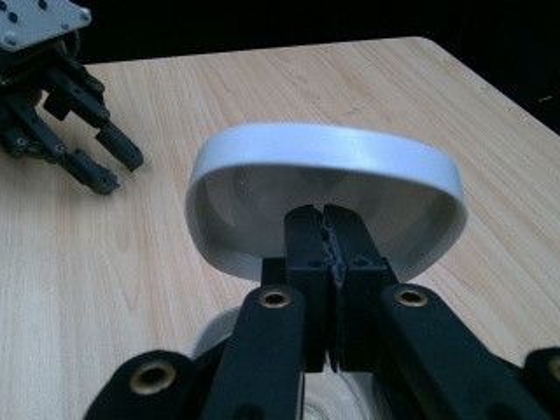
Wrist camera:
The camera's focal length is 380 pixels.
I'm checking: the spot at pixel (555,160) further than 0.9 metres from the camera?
no
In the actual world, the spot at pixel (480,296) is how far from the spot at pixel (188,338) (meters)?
0.209 metres
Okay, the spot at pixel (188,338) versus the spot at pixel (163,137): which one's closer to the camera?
the spot at pixel (188,338)
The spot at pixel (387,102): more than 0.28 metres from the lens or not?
yes
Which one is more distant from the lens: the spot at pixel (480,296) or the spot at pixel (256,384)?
the spot at pixel (480,296)
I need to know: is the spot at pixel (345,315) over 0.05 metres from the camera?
yes
